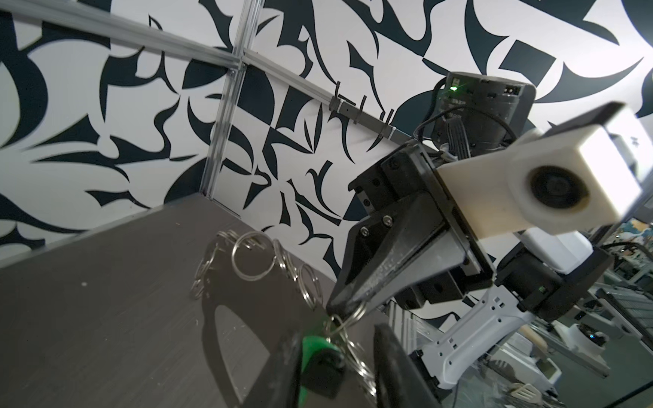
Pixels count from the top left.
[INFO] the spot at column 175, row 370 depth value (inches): 17.3
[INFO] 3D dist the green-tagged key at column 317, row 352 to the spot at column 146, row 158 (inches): 29.0
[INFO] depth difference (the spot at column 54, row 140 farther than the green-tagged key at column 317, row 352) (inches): 14.4
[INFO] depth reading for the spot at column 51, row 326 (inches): 16.6
